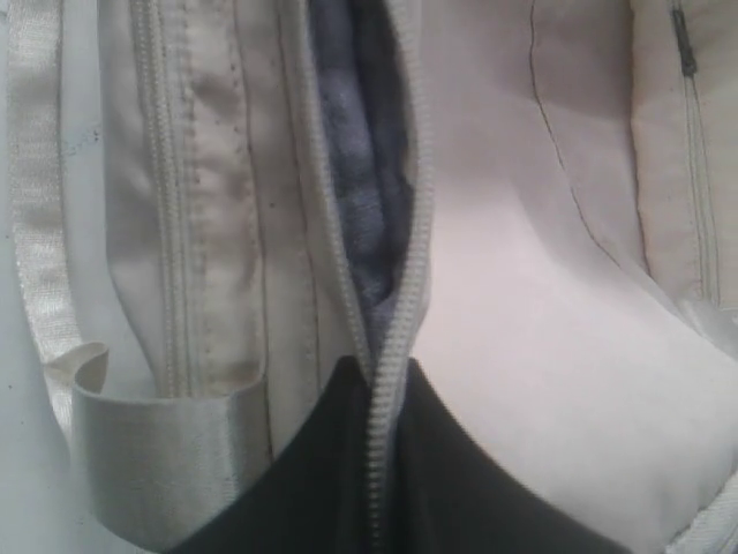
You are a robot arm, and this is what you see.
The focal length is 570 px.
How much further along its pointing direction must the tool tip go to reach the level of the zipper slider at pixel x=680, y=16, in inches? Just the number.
9.9
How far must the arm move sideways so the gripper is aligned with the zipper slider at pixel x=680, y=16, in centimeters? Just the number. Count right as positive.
+18.0
